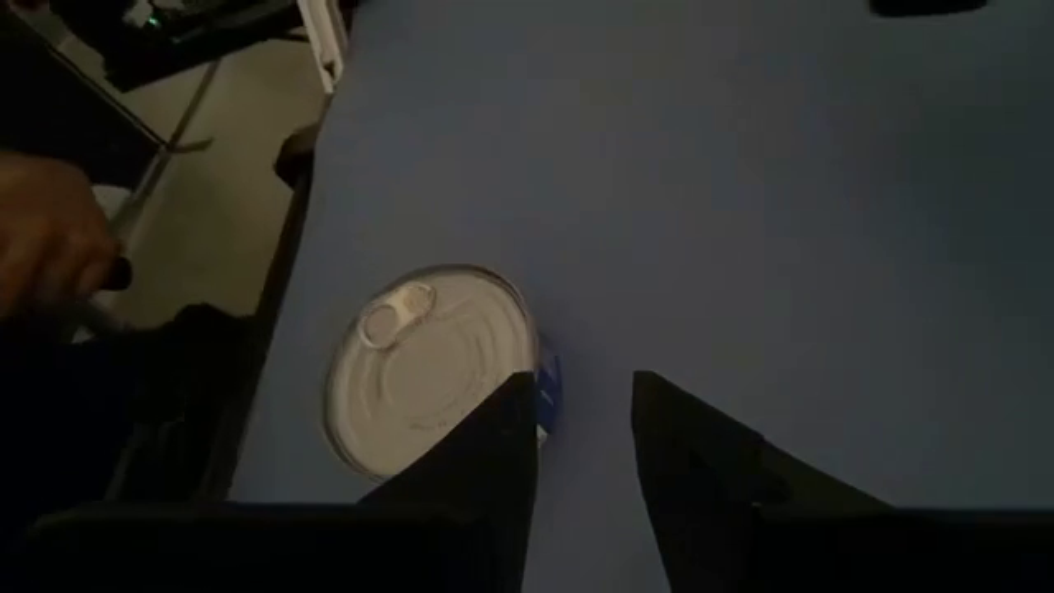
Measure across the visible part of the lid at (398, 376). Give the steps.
Physical size ≈ 8.3 cm
Edge pixels: (328, 431), (513, 288)
Size in the image = √((513 − 328)² + (431 − 288)²) = 234 px
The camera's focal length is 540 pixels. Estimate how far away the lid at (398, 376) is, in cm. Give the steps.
Depth = focal length × physical size / size in the image = 540 × 8.3 / 234 = 19.2 cm
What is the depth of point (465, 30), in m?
0.35
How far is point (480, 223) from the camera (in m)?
0.26
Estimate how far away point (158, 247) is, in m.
2.09
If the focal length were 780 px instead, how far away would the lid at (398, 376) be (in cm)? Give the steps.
Depth = focal length × physical size / size in the image = 780 × 8.3 / 234 = 27.7 cm
